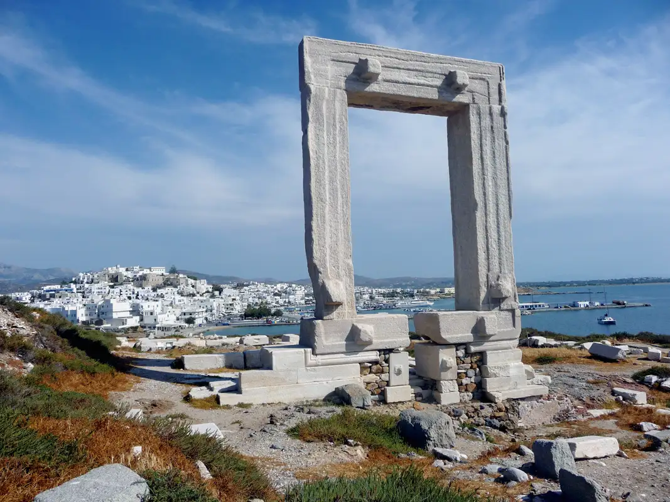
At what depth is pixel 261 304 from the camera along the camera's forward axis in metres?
74.8

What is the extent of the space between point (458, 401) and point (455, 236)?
10.8ft

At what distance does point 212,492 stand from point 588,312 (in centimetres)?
7144

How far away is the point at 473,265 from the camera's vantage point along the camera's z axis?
971 cm

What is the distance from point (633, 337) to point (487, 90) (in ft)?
54.0

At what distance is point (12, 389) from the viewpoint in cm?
524

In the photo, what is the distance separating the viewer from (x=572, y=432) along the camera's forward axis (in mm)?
7613

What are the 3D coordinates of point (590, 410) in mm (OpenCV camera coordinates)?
(4801, 2990, 9086)

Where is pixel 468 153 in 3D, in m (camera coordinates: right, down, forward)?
(2.75, -2.01, 9.95)

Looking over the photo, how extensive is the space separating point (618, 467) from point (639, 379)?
22.7 ft

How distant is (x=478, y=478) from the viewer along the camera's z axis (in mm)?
5000

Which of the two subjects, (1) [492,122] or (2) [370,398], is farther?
(1) [492,122]

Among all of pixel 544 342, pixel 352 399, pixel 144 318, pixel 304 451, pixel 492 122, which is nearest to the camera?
pixel 304 451

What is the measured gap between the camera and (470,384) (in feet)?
30.5

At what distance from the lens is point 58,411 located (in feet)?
15.3

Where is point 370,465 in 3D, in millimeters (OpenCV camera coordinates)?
(373, 2284, 5137)

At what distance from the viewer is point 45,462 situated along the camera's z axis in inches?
128

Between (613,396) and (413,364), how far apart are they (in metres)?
4.06

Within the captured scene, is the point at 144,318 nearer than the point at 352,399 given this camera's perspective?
No

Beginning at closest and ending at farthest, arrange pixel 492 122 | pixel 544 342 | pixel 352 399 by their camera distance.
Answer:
pixel 352 399 → pixel 492 122 → pixel 544 342

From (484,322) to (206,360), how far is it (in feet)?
22.1

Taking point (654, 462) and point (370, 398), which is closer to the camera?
point (654, 462)

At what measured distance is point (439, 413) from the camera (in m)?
6.55
